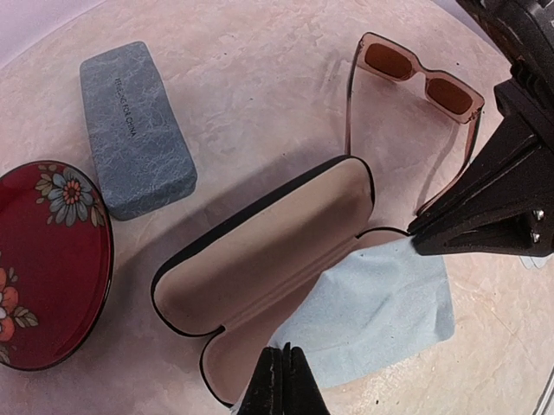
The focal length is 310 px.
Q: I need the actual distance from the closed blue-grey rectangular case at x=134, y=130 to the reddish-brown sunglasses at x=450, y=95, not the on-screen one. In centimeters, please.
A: ~30.0 centimeters.
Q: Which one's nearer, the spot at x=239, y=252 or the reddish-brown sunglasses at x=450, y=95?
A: The spot at x=239, y=252.
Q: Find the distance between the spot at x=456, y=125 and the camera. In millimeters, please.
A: ~287 millimeters.
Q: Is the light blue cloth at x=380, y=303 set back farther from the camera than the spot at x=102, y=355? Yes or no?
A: No.
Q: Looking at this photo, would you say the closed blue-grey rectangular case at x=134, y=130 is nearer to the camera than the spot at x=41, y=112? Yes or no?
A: Yes.
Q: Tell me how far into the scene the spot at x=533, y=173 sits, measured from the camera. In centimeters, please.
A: ~9.3 centimeters.
